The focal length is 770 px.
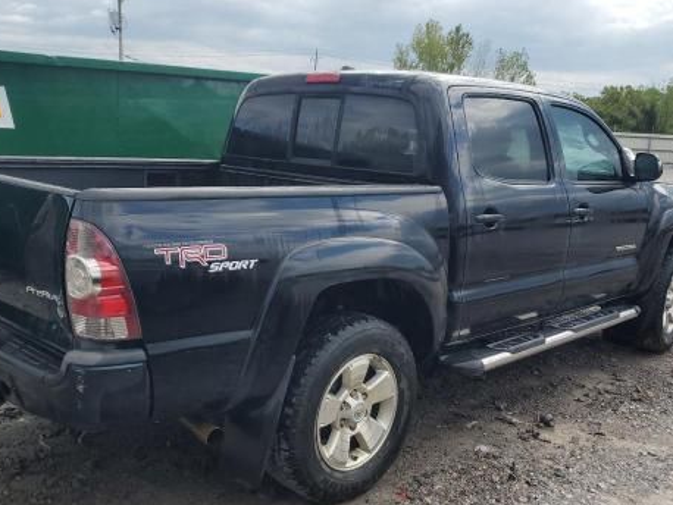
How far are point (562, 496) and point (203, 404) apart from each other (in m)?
1.84

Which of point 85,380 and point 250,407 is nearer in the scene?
point 85,380

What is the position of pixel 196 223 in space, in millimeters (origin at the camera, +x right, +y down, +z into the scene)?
(-504, -102, 2785)

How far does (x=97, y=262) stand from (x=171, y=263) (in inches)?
9.9

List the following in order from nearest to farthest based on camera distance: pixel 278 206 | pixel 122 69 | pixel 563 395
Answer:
1. pixel 278 206
2. pixel 563 395
3. pixel 122 69

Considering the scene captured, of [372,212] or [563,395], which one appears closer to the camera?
[372,212]

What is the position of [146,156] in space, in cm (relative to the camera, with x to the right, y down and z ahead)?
(-195, -98, 797)

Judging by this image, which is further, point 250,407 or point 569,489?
point 569,489

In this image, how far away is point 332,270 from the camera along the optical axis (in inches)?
125

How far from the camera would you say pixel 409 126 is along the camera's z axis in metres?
3.95

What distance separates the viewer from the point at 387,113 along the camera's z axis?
404cm

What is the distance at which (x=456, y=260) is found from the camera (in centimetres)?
386

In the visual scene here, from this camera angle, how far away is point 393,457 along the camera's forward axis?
12.0 feet

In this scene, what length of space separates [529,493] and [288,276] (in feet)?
5.42

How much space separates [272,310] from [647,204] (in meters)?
3.47

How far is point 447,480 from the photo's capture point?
12.3ft

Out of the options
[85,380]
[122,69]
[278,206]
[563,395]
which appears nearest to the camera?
[85,380]

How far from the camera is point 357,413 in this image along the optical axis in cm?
344

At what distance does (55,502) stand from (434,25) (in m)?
52.6

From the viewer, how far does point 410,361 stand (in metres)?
3.60

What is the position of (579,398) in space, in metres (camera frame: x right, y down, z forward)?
(1.58, 0.95, 5.01)

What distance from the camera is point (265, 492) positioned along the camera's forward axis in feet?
11.6

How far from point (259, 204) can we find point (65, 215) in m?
0.72
